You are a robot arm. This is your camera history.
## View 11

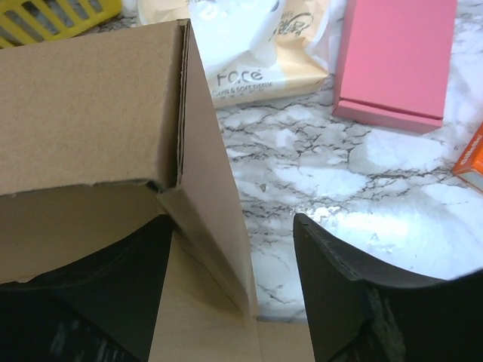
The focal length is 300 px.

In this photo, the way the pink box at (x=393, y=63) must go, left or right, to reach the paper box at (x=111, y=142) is left.
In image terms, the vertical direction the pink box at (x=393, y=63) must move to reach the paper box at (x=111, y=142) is down.
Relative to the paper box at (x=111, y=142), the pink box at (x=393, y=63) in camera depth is farther.
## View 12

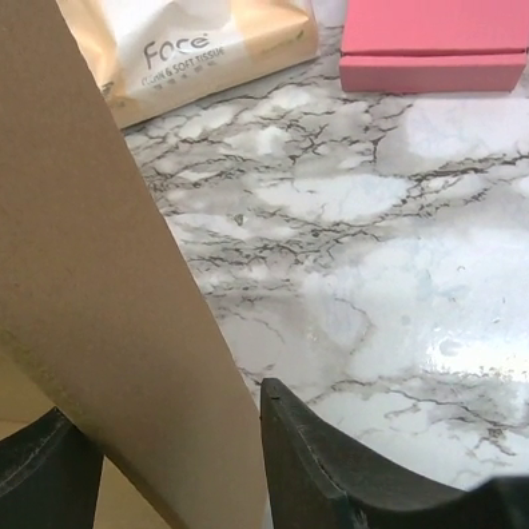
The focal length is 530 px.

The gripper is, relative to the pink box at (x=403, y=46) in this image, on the left.
